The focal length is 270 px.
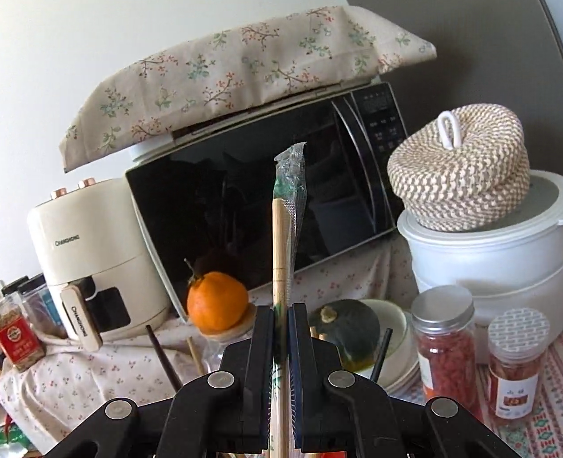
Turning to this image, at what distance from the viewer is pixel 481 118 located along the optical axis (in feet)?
1.016

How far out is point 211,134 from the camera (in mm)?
459

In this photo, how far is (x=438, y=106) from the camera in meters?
0.632

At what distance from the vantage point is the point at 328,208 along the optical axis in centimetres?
52.3

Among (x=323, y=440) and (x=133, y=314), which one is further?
(x=133, y=314)

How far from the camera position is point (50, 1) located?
0.604 meters

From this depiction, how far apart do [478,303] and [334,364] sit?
272 mm

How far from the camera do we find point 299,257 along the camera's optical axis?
1.720 ft

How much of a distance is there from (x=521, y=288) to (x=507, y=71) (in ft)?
1.282

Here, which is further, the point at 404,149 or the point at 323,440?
the point at 404,149

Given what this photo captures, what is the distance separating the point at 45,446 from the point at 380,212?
85.0 cm

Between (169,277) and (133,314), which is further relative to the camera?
(133,314)

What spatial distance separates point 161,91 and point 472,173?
0.401 m

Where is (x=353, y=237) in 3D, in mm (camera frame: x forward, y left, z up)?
(540, -119, -15)

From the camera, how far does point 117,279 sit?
52.4 centimetres

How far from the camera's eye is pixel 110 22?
672 mm

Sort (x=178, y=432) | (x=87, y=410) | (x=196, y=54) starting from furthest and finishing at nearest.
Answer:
(x=87, y=410) → (x=196, y=54) → (x=178, y=432)

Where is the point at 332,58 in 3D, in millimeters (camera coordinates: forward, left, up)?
(451, -78, 260)

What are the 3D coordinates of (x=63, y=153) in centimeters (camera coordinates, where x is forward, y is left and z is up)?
(36.1, 29.1, 10.0)

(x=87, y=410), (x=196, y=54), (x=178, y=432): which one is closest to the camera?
(x=178, y=432)

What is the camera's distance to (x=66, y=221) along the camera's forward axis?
1.579 feet

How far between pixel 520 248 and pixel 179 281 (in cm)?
44.8

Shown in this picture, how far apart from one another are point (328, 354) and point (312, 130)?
0.441m
